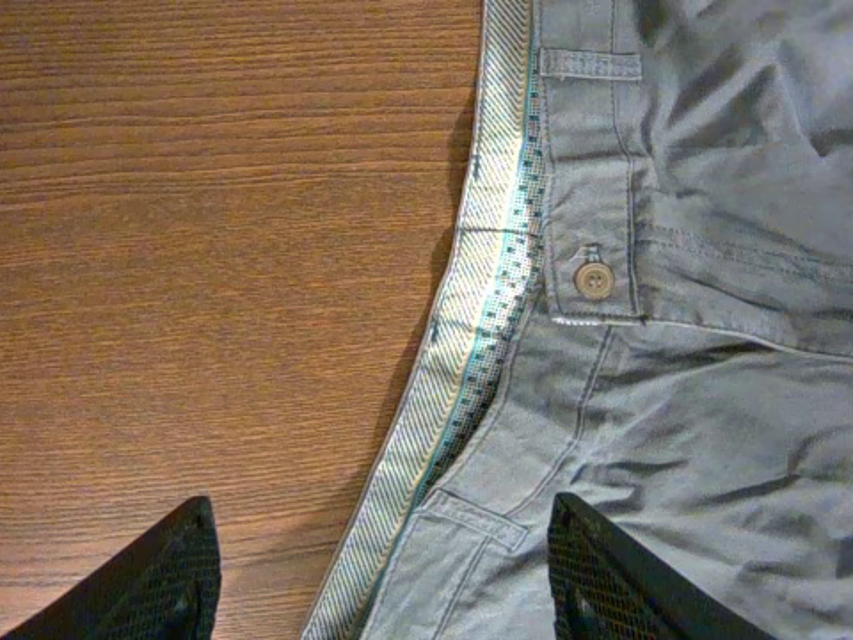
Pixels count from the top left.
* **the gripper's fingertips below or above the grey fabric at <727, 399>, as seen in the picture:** below
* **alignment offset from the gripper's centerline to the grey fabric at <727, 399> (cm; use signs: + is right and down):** [15.7, 7.6]
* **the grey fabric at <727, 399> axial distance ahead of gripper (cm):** 15.0
